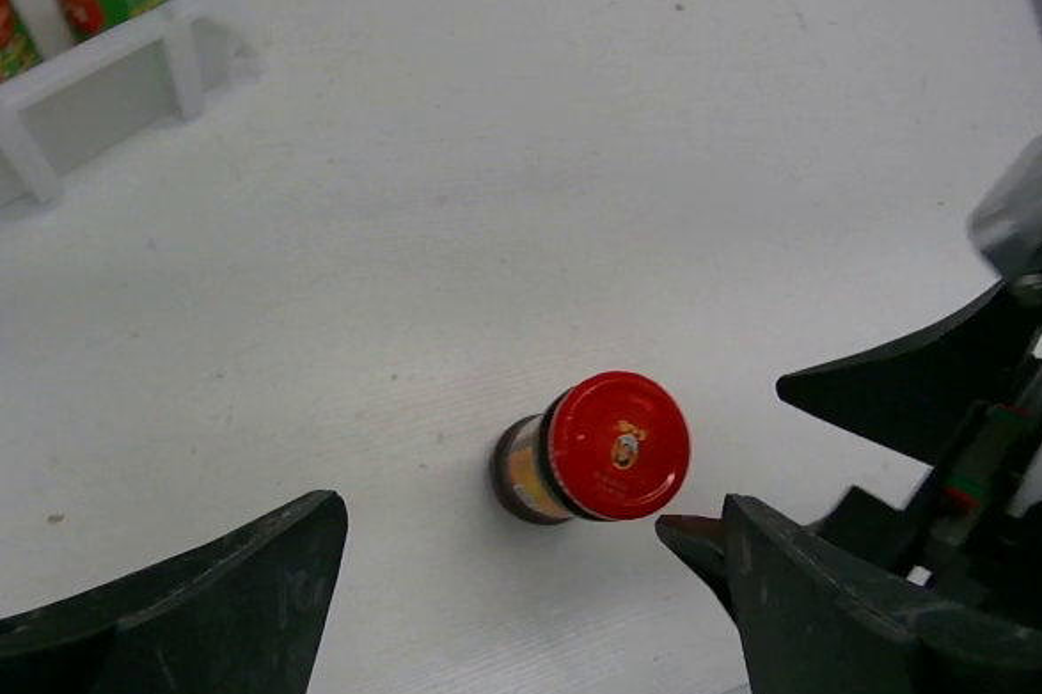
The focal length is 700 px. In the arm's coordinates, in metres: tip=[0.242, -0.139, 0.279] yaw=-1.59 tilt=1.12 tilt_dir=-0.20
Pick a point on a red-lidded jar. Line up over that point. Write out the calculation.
Red-lidded jar: at (606, 457)
Spot straight below the gripper: (389, 546)
Gap right in the picture ≈ 0.074 m
Gap up in the picture ≈ 0.035 m
Picture right, in the arm's axes = (cos(yaw), sin(yaw)) = (cos(-1.59), sin(-1.59)) = (-0.019, -1.000)
Picture up, in the arm's axes = (-sin(yaw), cos(yaw)) = (1.000, -0.019)
Move = gap right · picture right + gap up · picture up = 0.074 · (-0.019, -1.000) + 0.035 · (1.000, -0.019) = (0.034, -0.075) m
Goal = tip + move = (0.242, -0.139) + (0.034, -0.075) = (0.276, -0.214) m
Distance to move = √(0.034² + (-0.075)²) = 0.082 m
Lined up already (within 0.02 m)? 0.082 ≥ 0.02, so no
